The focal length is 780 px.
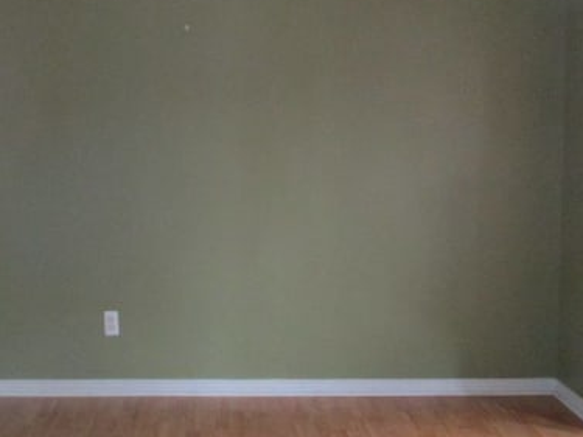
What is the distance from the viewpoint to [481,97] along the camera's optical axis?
160 inches

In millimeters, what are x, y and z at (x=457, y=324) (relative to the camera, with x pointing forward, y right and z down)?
(4172, 857, 545)

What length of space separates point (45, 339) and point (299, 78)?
6.19 ft

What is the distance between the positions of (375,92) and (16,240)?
2.01 metres

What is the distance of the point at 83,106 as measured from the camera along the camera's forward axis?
12.7 feet

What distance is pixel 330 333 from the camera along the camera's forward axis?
4116mm

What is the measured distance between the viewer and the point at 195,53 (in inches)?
154

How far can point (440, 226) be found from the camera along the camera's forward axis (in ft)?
13.5

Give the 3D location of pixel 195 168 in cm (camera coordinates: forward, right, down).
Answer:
(397, -50, -26)

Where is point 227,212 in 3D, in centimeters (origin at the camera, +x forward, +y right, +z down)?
(401, -33, -3)

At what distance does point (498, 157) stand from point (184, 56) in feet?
5.56

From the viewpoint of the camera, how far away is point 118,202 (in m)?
3.96

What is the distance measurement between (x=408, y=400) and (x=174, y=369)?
1213 mm

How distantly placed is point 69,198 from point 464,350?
86.6 inches

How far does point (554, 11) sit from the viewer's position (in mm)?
4048

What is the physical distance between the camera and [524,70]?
4061mm

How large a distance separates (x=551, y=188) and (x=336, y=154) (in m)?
1.12

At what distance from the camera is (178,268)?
4019 mm
